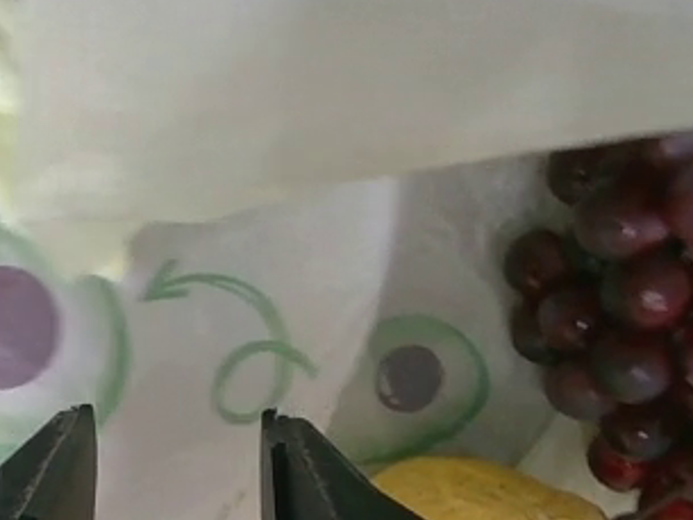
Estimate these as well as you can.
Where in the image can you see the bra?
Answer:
Not in view
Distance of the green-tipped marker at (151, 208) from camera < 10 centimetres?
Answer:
Not in the image
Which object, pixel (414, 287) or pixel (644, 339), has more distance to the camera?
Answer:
pixel (414, 287)
